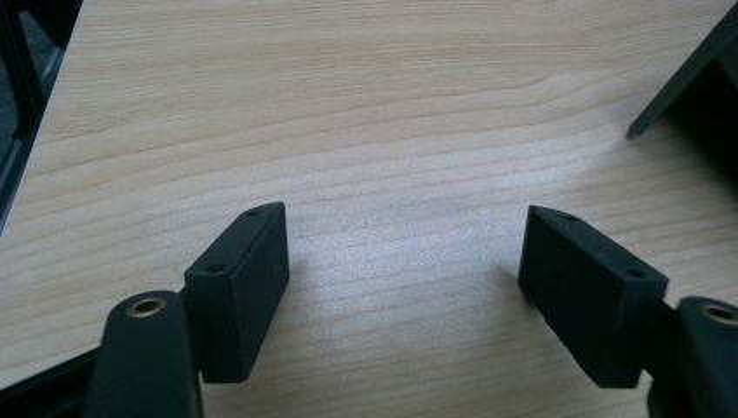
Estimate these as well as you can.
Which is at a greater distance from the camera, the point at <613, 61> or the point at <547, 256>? the point at <613, 61>
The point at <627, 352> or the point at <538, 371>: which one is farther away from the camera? the point at <538, 371>
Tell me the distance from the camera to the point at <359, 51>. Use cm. 15.5 cm
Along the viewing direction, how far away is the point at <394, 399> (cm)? 9.4 cm
